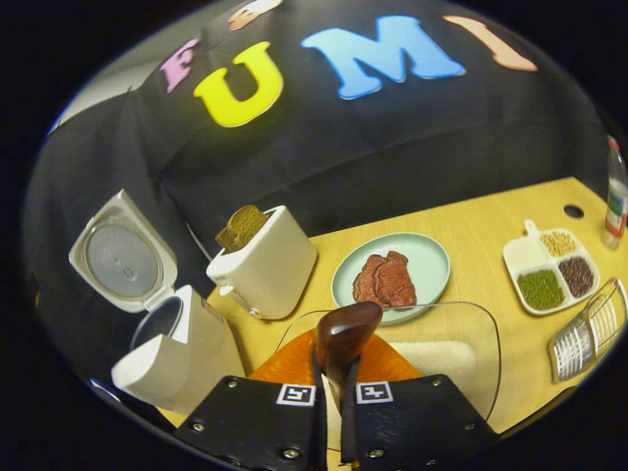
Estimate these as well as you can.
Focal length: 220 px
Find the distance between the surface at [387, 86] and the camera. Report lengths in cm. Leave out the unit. 33.6
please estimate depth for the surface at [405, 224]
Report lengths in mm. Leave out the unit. 453
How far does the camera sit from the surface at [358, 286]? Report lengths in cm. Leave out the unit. 34.6
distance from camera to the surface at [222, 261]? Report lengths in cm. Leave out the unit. 33.6
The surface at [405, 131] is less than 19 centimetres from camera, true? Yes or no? No.
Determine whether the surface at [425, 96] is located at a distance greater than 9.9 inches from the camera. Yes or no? Yes.
